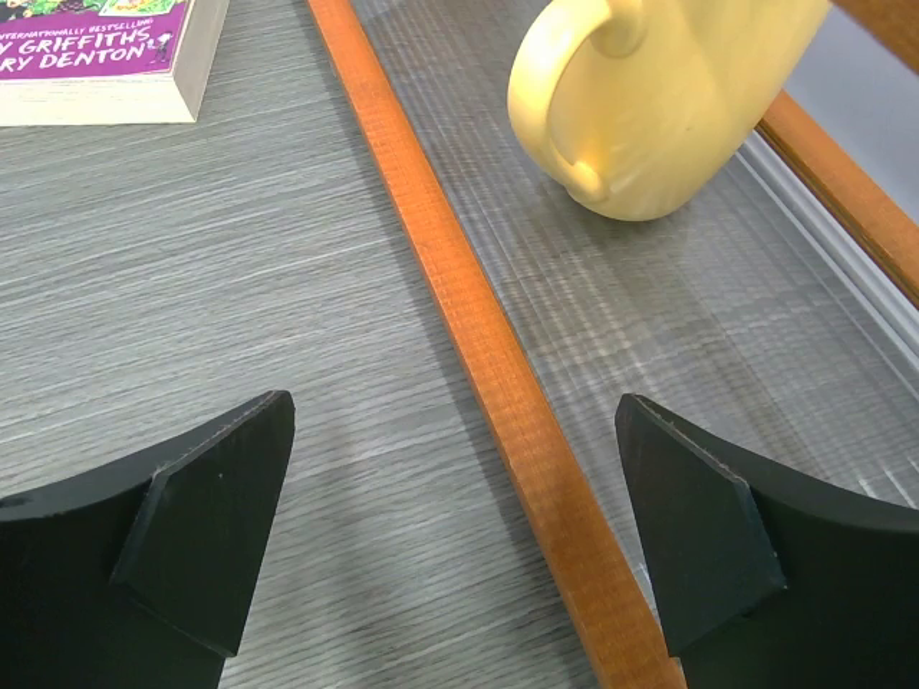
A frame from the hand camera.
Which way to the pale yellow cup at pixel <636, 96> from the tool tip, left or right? right
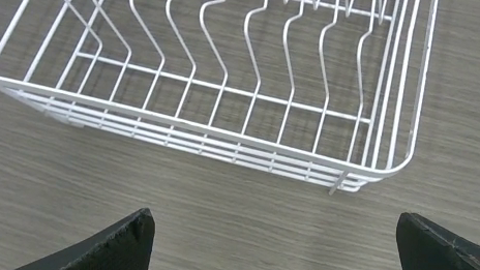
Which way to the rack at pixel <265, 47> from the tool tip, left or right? left
